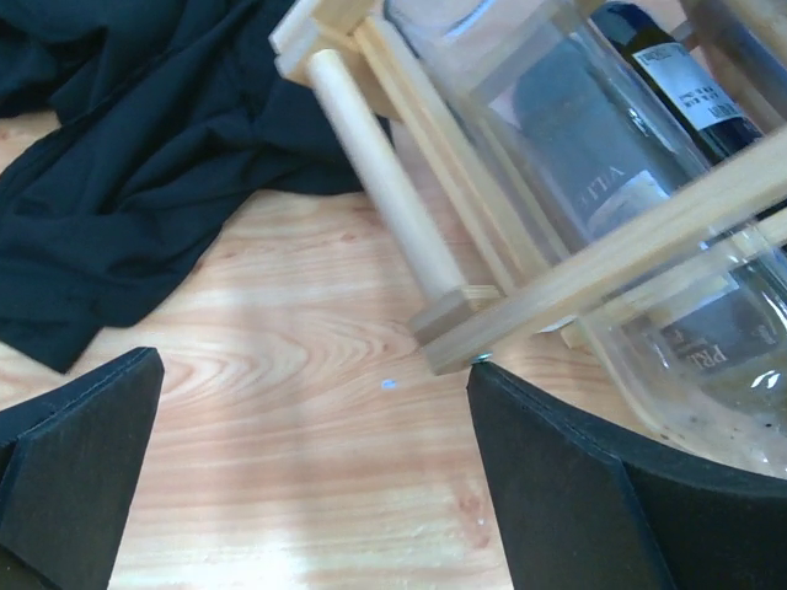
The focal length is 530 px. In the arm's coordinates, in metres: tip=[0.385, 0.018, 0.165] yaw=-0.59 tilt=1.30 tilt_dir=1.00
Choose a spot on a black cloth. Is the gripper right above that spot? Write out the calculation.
Black cloth: pixel (188, 132)
Where the gripper would land: (330, 450)
Offset right in the image ≈ -0.077 m
Offset up in the image ≈ 0.159 m
Image right, in the arm's axes = (cos(yaw), sin(yaw)) = (cos(-0.59), sin(-0.59)) = (0.831, -0.556)
Image up, in the arm's axes = (-sin(yaw), cos(yaw)) = (0.556, 0.831)
Move = offset right × image right + offset up × image up = -0.077 × (0.831, -0.556) + 0.159 × (0.556, 0.831) = (0.024, 0.175) m
Goal = tip + move = (0.385, 0.018) + (0.024, 0.175) = (0.409, 0.193) m
Distance to move = √(0.024² + 0.175²) = 0.177 m
Lined up (within 0.02 m)? 0.177 ≥ 0.02, so no
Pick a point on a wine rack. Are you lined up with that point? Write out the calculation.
Wine rack: pixel (343, 54)
Where the gripper would land: (330, 450)
Offset right in the image ≈ 0.009 m
Offset up in the image ≈ 0.107 m
Image right, in the arm's axes = (cos(yaw), sin(yaw)) = (cos(-0.59), sin(-0.59)) = (0.831, -0.556)
Image up, in the arm's axes = (-sin(yaw), cos(yaw)) = (0.556, 0.831)
Move = offset right × image right + offset up × image up = 0.009 × (0.831, -0.556) + 0.107 × (0.556, 0.831) = (0.067, 0.084) m
Goal = tip + move = (0.385, 0.018) + (0.067, 0.084) = (0.452, 0.102) m
Distance to move = √(0.067² + 0.084²) = 0.107 m
Lined up (within 0.02 m)? 0.107 ≥ 0.02, so no
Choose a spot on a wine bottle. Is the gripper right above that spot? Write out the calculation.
Wine bottle: pixel (734, 350)
Where the gripper would land: (330, 450)
Offset right in the image ≈ 0.112 m
Offset up in the image ≈ 0.003 m
Image right, in the arm's axes = (cos(yaw), sin(yaw)) = (cos(-0.59), sin(-0.59)) = (0.831, -0.556)
Image up, in the arm's axes = (-sin(yaw), cos(yaw)) = (0.556, 0.831)
Move = offset right × image right + offset up × image up = 0.112 × (0.831, -0.556) + 0.003 × (0.556, 0.831) = (0.095, -0.060) m
Goal = tip + move = (0.385, 0.018) + (0.095, -0.060) = (0.480, -0.042) m
Distance to move = √(0.095² + (-0.060)²) = 0.112 m
Lined up (within 0.02 m)? 0.112 ≥ 0.02, so no
